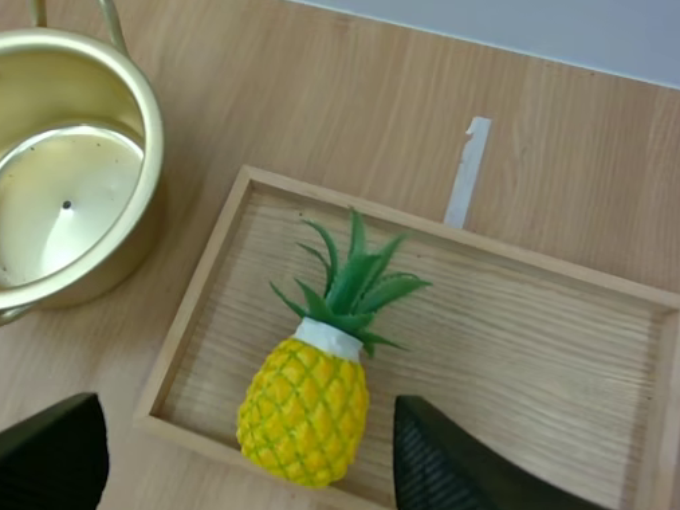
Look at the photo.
[request] Checking: how far is the tray at pixel (545, 353) from my camera right now?
[reply] 288 millimeters
[request] Straight-line distance, point (570, 443) to the tray at pixel (545, 353)?
[reply] 47 millimeters
[request] the depth at point (612, 18)?
[reply] 371 millimeters
